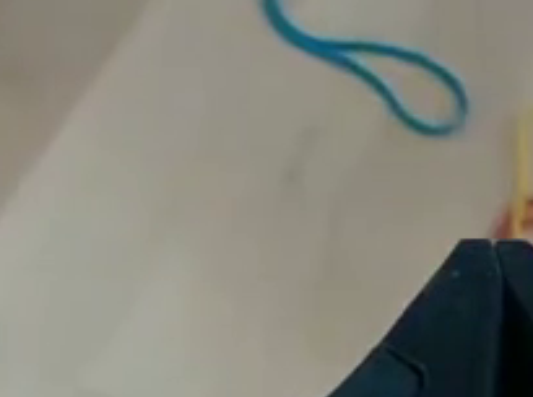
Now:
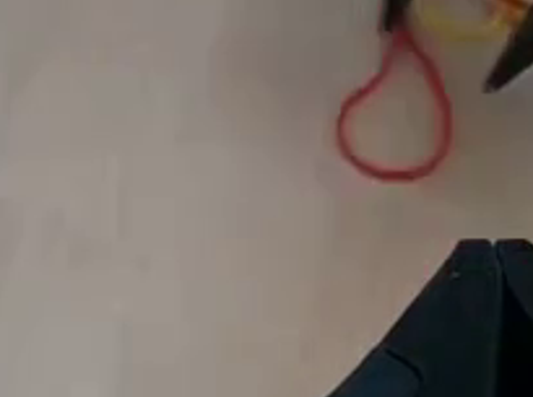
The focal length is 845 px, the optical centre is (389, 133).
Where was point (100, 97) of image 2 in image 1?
[206, 299]
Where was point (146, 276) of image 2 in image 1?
out of view
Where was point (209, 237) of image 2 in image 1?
out of view
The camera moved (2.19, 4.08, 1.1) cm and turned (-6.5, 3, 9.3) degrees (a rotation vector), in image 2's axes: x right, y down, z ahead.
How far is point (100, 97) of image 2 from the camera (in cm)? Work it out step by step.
Same point in image 1: (206, 299)
Lens distortion: small
With the camera's turn undone = (206, 299) rotated by (6.5, -3, -9.3) degrees = (184, 234)
Disparity in y = 234 − 97 = 137 px
Pixels from centre = 234 − 133 = 101 px
Depth = (focal length × move down − pixels from centre × move ahead) / disparity = (845 × 4.08 − 101 × 1.1) / 137 = (3447.6 − 111.1) / 137 = 3336.5 / 137 = 24.4 cm
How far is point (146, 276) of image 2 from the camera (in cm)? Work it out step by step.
Same point in image 1: out of view, so can't triangulate
Depth ≈ 22.1 cm
